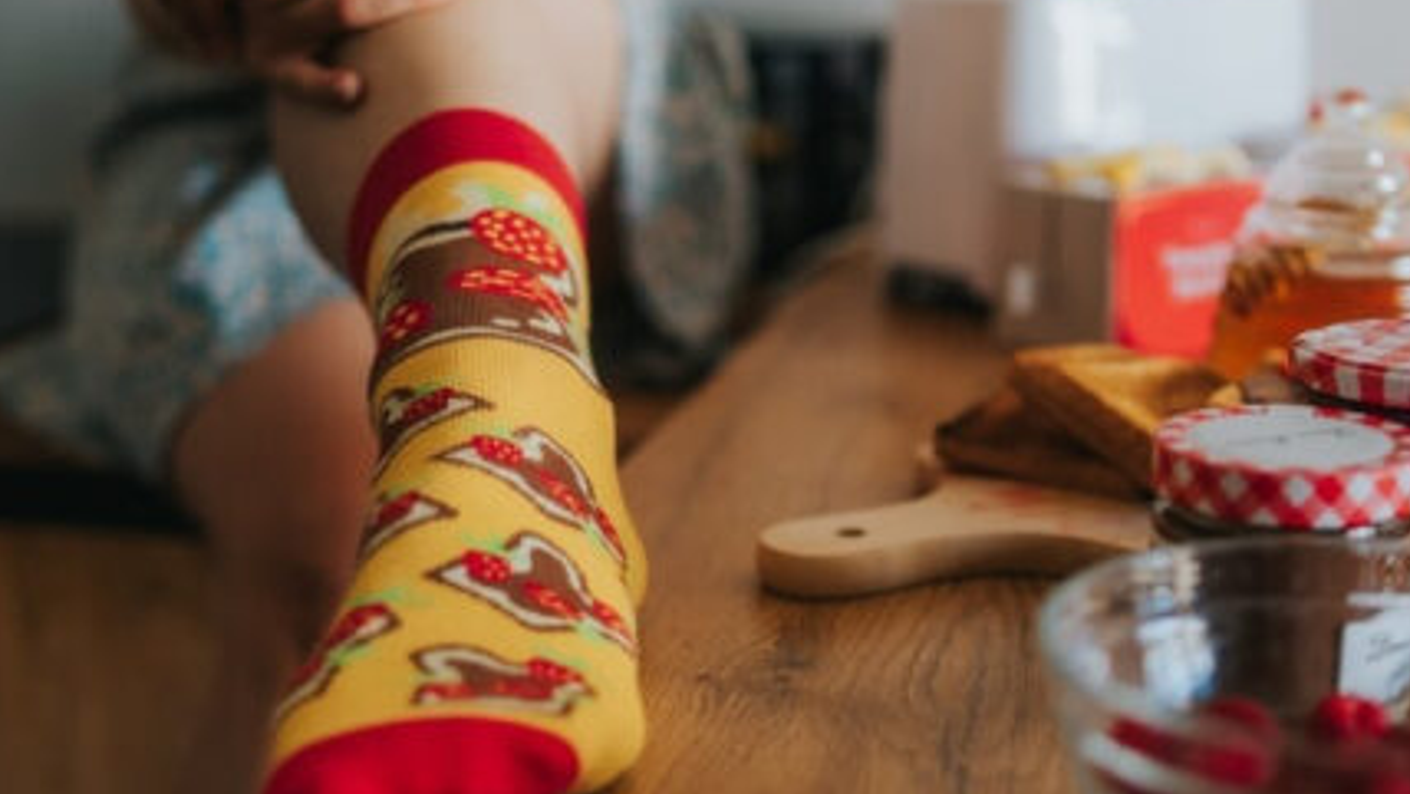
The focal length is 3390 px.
Along the camera's viewing axis, the honey jar at (1329, 245) is 118.7cm out.
The camera sees the spot at pixel (215, 242) at a depth of 145.8cm.
The spot at pixel (252, 271) is at a depth of 145.0cm.
The camera sees the spot at pixel (505, 696) at a depth of 89.1cm.
The segment joining the honey jar at (1329, 245) and the spot at pixel (1233, 617) has a length of 31.2cm.
Judging by eye, the spot at pixel (1233, 617) is 90.9cm from the camera.
The estimated distance from the spot at pixel (252, 271) to the spot at pixel (215, 242) is 2.3cm.
